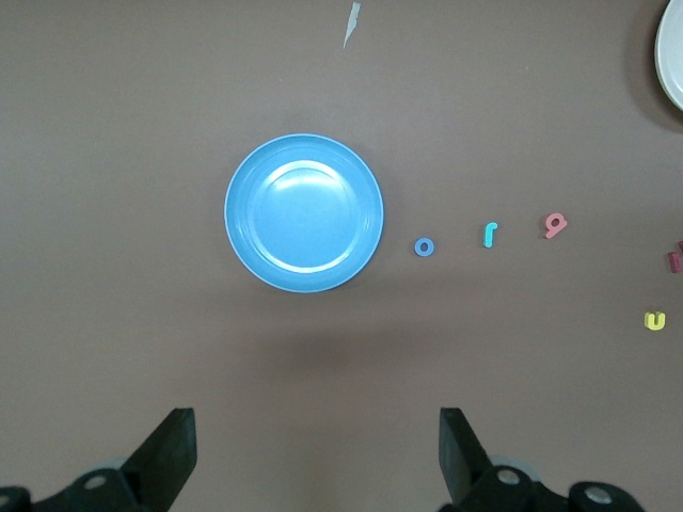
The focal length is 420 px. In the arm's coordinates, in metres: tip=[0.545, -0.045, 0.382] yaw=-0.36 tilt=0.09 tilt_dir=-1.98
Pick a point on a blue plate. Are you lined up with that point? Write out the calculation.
Blue plate: pixel (304, 210)
Going straight down, the gripper lands at: (338, 255)
Gap right in the picture ≈ -0.042 m
Gap up in the picture ≈ 0.059 m
Picture right, in the arm's axes = (cos(yaw), sin(yaw)) = (cos(-0.36), sin(-0.36)) = (0.936, -0.352)
Picture up, in the arm's axes = (-sin(yaw), cos(yaw)) = (0.352, 0.936)
Move = gap right × picture right + gap up × picture up = -0.042 × (0.936, -0.352) + 0.059 × (0.352, 0.936) = (-0.019, 0.070) m
New position = tip + move = (0.545, -0.045) + (-0.019, 0.070) = (0.526, 0.025) m
Length of the move = √((-0.019)² + 0.070²) = 0.073 m
Lined up (within 0.02 m)? 0.073 ≥ 0.02, so no
